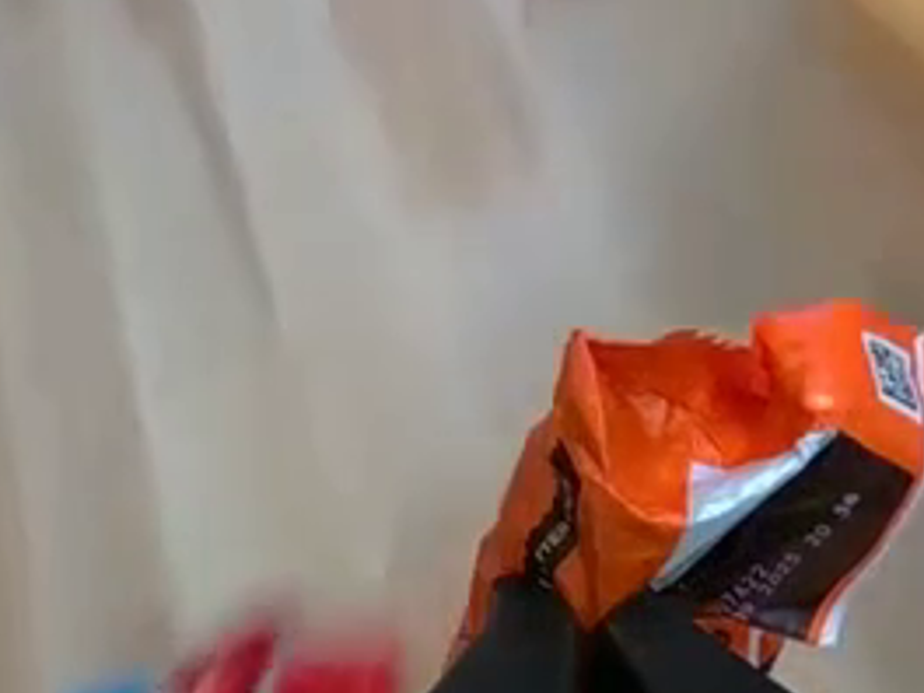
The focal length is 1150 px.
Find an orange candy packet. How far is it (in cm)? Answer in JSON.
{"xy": [726, 456], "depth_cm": 10.4}
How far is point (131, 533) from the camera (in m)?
0.300
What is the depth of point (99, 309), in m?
0.338
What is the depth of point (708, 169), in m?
0.279
